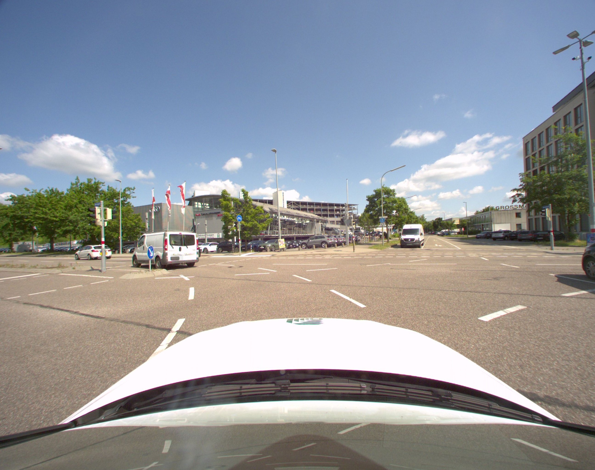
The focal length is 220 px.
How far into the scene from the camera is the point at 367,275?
8.23m

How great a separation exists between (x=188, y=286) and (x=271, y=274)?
3149 millimetres

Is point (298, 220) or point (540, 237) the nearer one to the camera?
point (540, 237)

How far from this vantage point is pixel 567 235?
75.1 feet

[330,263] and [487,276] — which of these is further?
[330,263]

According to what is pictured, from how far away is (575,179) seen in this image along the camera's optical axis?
23.7 meters

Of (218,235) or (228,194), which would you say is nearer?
(228,194)

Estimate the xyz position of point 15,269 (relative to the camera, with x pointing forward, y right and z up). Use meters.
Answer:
(14.66, -18.82, -2.31)

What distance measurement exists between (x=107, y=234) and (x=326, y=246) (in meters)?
31.9

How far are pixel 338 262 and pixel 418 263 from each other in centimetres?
410

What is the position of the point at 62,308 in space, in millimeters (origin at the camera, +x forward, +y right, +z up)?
(5670, -6092, -1890)

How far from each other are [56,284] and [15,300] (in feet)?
8.16

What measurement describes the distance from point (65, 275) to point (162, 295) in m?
9.85

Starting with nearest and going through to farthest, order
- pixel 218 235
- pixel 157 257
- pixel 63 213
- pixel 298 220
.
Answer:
pixel 157 257
pixel 63 213
pixel 218 235
pixel 298 220

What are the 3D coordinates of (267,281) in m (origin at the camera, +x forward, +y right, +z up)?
(7.88, -1.21, -1.66)

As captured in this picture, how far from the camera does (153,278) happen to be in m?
9.27

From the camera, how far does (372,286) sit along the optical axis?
21.4 feet

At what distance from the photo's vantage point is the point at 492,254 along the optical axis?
48.2ft

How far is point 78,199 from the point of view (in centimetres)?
3549

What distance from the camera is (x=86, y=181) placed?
120 ft

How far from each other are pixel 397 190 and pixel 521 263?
783 inches

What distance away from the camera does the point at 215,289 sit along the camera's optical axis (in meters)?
7.00

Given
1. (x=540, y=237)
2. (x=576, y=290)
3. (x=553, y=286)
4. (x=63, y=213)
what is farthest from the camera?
(x=63, y=213)
